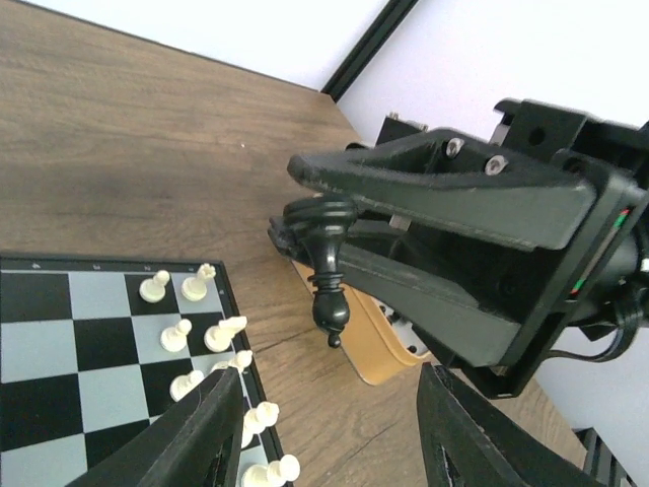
L/R of the white chessmen located at (195,288) w.r.t. gripper: left
the white chessmen located at (195,288) forward offset from the gripper tips along the gripper's axis (inches): 6.6
camera depth of the tan tray located at (372,347) (inches): 13.8
TCP lateral offset to the board located at (88,372) (inches): left: 5.1
